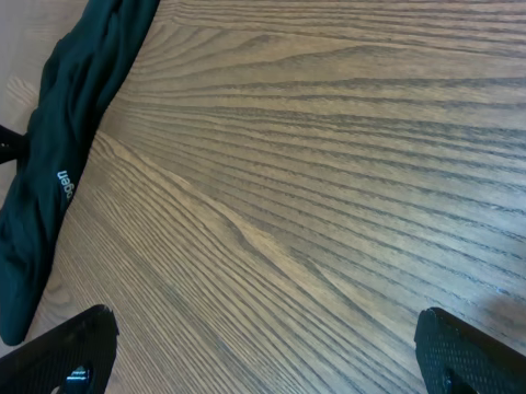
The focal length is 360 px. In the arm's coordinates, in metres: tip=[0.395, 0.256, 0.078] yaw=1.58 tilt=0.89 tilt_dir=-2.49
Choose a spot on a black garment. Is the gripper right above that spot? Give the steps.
Black garment: at (89, 64)
Spot straight below the gripper: (379, 308)
Gap right in the picture ~ -0.294 m
Gap up in the picture ~ 0.238 m
Picture right, in the arm's axes = (cos(yaw), sin(yaw)) = (cos(1.58), sin(1.58)) = (-0.009, 1.000)
Picture up, in the arm's axes = (-sin(yaw), cos(yaw)) = (-1.000, -0.009)
Move = gap right * picture right + gap up * picture up = -0.294 * (-0.009, 1.000) + 0.238 * (-1.000, -0.009) = (-0.235, -0.296) m
Target = tip + move = (0.395, 0.256) + (-0.235, -0.296) = (0.160, -0.040) m
Length of the move = sqrt((-0.235)**2 + (-0.296)**2) = 0.378 m
Lined up (within 0.02 m)? 0.378 >= 0.02, so no
